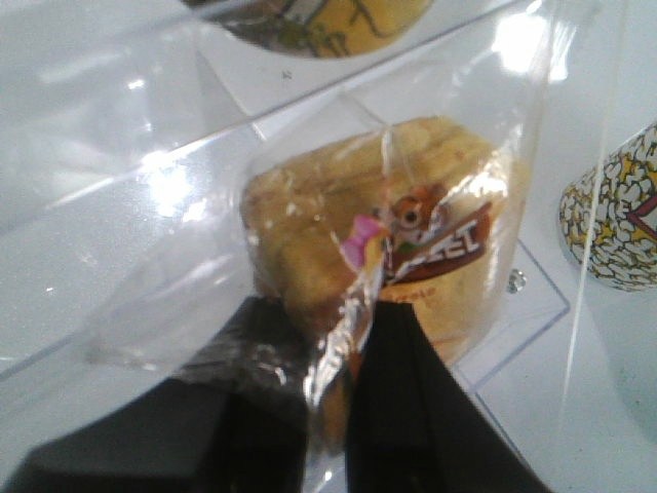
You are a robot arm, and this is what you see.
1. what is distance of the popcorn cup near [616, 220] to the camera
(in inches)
About 11.9 inches.
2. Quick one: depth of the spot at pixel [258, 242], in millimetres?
Around 106 millimetres.
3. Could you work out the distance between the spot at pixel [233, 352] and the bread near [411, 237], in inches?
Close to 2.1 inches.
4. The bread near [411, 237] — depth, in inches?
Approximately 4.7 inches.
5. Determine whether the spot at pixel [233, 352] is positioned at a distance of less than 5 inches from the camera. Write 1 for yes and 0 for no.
1
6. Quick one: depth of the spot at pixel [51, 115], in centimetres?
29.0 centimetres.
